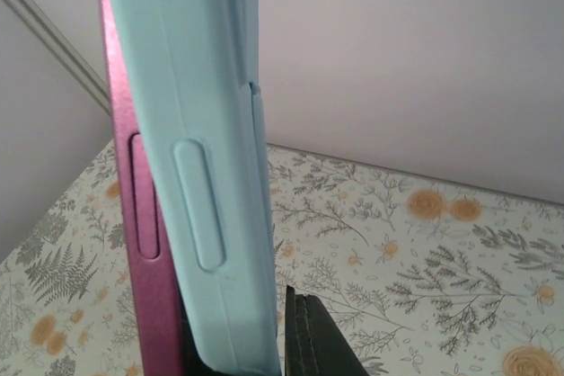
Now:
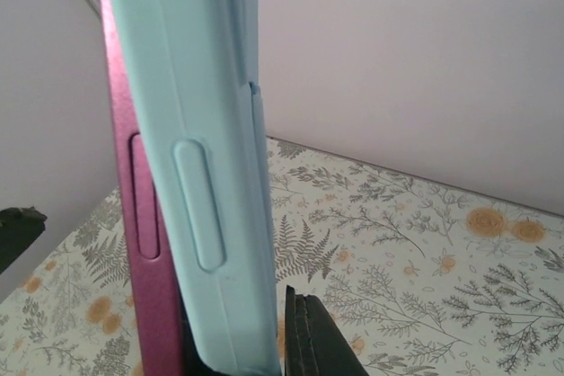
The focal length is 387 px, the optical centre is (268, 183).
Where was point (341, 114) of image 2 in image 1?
[278, 105]
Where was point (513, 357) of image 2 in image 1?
[454, 339]
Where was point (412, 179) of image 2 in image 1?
[354, 166]
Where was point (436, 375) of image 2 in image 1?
[381, 365]
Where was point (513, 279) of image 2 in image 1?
[452, 259]
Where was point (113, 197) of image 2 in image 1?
[56, 208]
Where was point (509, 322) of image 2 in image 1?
[450, 304]
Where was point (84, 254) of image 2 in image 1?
[27, 271]
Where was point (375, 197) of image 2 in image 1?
[319, 187]
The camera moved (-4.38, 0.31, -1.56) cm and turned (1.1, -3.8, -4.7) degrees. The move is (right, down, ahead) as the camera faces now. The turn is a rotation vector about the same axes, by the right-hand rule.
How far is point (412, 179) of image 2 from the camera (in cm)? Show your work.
Same point in image 1: (354, 166)
Lens distortion: small
Corrected for the turn = (354, 166) rotated by (-1.1, 3.8, 4.7) degrees = (382, 181)
Parallax in x = 382 - 412 = -30 px
Pixels from centre = 382 - 268 = 114 px
Depth = (focal length * move right - pixels from centre * move ahead) / parallax = (387 * (-4.38) - 114 * (-1.56)) / (-30) = (-1695.06 - (-177.84)) / (-30) = -1517.22 / (-30) = 50.6 cm
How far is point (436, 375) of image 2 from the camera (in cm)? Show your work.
Same point in image 1: (381, 365)
Lens distortion: small
Corrected for the turn = (381, 365) rotated by (-1.1, 3.8, 4.7) degrees = (394, 388)
Parallax in x = 394 - 436 = -42 px
Pixels from centre = 394 - 268 = 126 px
Depth = (focal length * move right - pixels from centre * move ahead) / parallax = (387 * (-4.38) - 126 * (-1.56)) / (-42) = (-1695.06 - (-196.56)) / (-42) = -1498.5 / (-42) = 35.7 cm
